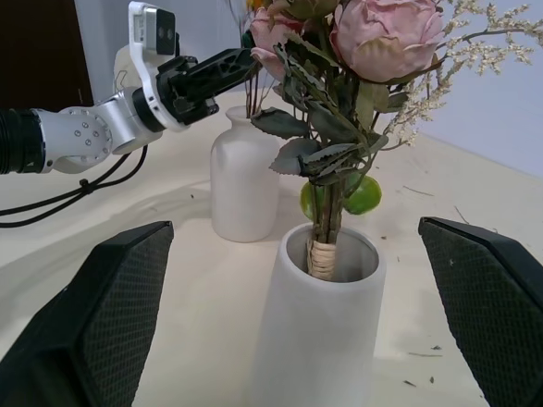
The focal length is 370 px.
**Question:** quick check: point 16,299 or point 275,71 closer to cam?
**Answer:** point 275,71

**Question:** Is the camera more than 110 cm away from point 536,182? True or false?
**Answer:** false

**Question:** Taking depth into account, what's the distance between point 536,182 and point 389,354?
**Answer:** 48.3 cm

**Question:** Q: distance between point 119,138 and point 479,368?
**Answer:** 34.6 cm

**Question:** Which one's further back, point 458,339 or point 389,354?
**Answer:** point 389,354

